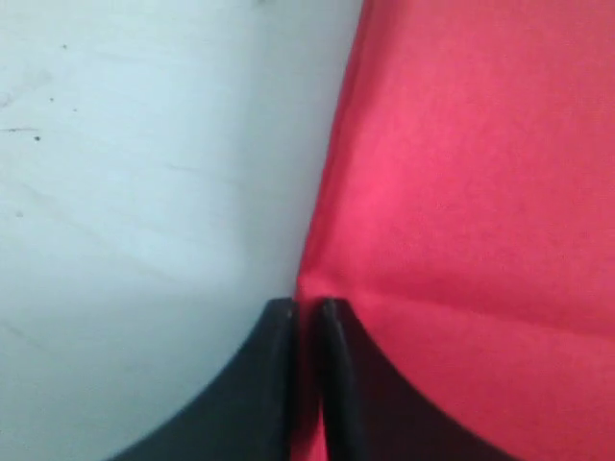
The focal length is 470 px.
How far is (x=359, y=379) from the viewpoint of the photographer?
0.277ft

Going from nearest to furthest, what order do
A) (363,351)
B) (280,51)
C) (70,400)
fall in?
1. (363,351)
2. (70,400)
3. (280,51)

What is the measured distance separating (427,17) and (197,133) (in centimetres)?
7.5

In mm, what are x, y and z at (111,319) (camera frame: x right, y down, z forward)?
(-51, 29, 125)

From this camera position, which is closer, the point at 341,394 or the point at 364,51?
the point at 341,394

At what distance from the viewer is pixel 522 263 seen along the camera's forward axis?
0.441 feet

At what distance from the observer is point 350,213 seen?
128 millimetres

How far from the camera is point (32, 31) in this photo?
0.132 m

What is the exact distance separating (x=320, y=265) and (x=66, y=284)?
0.067m

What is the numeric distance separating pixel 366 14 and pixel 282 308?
90 mm

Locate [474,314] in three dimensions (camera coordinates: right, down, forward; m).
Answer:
(0.046, 0.029, 0.131)

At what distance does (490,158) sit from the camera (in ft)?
0.450

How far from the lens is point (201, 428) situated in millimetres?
65

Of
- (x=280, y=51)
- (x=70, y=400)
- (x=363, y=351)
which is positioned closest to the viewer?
(x=363, y=351)

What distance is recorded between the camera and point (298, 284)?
127 millimetres

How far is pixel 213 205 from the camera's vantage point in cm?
13.3

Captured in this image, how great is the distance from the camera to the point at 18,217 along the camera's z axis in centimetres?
12.6

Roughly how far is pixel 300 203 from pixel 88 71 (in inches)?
2.73

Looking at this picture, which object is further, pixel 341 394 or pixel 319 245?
pixel 319 245

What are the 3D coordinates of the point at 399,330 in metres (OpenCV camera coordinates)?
(0.025, 0.032, 0.125)

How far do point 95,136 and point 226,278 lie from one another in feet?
0.173

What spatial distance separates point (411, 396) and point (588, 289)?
0.275 ft

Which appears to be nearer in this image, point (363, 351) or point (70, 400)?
point (363, 351)
